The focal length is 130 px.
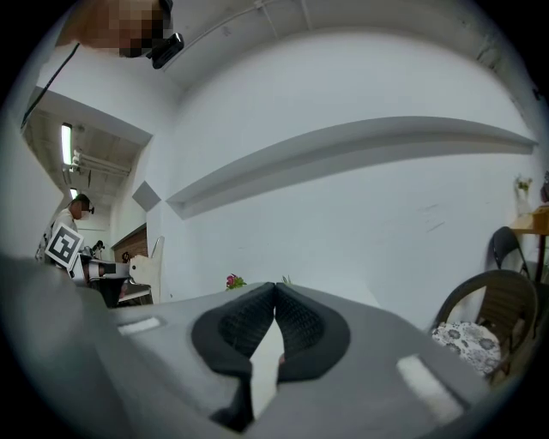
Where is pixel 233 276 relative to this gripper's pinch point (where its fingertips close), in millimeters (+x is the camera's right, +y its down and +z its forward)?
(-217, 258, 531)

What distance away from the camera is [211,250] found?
0.827 meters

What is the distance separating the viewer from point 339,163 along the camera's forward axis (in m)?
0.604

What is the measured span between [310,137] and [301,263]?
60.7 cm

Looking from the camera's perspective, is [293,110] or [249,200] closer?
[293,110]

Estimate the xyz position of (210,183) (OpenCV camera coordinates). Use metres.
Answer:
(-0.431, -0.232, 0.787)

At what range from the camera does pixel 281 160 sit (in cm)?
70.1

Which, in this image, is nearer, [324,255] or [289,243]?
[324,255]

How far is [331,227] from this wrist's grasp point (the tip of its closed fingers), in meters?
0.554

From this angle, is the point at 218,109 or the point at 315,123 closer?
the point at 315,123

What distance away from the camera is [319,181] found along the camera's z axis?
0.631m

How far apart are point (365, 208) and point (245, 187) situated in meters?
0.674

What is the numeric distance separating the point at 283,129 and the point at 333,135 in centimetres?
24.0

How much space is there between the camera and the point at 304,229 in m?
0.632

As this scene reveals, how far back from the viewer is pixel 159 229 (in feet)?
2.625

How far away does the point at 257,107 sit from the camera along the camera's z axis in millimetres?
613

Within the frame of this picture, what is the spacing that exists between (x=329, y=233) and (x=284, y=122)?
1.910 ft

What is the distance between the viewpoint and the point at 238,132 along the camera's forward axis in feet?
2.076

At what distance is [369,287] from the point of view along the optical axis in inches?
19.39

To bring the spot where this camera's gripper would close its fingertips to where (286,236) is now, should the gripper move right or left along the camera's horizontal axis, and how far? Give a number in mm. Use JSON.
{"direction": "right", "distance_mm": 64}

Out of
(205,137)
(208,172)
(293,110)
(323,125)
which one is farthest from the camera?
(205,137)

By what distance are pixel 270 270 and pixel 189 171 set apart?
823mm

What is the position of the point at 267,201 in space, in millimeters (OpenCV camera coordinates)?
(-49, -91, 719)

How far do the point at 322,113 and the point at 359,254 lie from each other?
0.674 meters

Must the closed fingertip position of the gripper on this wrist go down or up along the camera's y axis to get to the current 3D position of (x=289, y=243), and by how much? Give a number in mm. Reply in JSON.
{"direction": "down", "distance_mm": 79}

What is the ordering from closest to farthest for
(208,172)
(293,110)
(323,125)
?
(323,125) → (293,110) → (208,172)

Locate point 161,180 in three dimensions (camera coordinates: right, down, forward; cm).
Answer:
(-93.9, -31.0, 83.9)
